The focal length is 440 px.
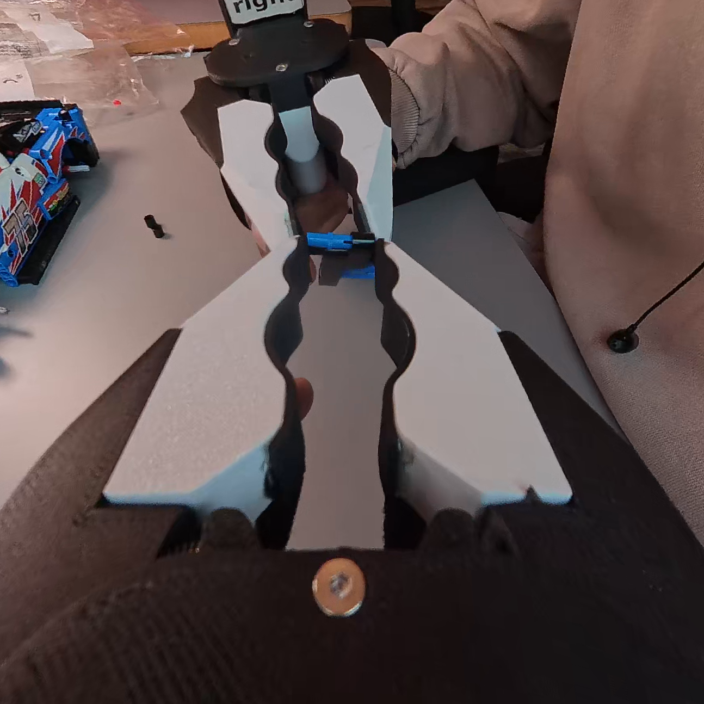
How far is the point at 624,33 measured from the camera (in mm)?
213

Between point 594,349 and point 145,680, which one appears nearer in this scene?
point 145,680

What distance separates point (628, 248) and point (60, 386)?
1.067 feet

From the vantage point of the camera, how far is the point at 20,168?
0.979 ft

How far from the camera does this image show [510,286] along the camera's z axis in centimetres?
29.2

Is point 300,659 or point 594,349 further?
point 594,349

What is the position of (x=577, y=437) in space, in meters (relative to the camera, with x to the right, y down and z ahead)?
(0.037, 0.013, 0.076)

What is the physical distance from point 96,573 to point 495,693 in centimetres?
4.7

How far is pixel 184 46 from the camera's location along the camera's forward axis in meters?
0.52

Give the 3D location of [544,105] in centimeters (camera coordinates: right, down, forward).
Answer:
(16.4, -21.1, 34.8)

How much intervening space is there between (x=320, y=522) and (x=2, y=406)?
0.19 m

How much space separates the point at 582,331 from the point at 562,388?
198 millimetres

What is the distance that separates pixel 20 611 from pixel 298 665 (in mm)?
34

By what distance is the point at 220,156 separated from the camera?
0.561 feet

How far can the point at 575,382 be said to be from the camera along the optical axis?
251 millimetres

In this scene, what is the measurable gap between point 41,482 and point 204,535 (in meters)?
0.03

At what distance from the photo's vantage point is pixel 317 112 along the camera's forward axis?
0.18 m

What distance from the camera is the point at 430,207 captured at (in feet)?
1.12

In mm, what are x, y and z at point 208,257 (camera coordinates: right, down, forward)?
(-105, -72, 311)

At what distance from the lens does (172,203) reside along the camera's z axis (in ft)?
1.14
